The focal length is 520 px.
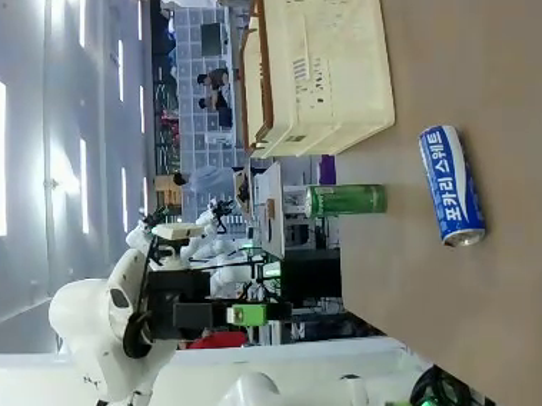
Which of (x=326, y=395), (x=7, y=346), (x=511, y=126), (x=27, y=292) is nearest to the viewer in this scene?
(x=511, y=126)

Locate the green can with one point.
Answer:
[346, 200]

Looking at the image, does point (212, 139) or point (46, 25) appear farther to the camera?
point (212, 139)

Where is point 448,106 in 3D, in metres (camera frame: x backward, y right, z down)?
(-0.618, 0.224, -0.123)

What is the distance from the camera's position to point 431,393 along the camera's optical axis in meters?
0.856

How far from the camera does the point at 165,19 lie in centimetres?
657.9

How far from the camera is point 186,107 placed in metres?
6.566

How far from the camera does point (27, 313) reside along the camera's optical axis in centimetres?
338.0

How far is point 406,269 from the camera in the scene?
30.56 inches

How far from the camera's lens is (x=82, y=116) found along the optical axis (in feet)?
16.235

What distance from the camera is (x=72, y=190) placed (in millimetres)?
4573

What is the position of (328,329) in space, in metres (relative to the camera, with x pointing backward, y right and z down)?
(-3.837, 0.450, 0.957)

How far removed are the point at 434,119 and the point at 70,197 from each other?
14.313 feet

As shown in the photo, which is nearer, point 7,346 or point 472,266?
point 472,266

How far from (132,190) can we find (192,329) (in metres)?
5.937

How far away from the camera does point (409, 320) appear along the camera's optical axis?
76.2 cm

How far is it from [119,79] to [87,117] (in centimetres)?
132.7

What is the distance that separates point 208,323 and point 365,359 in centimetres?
150.8
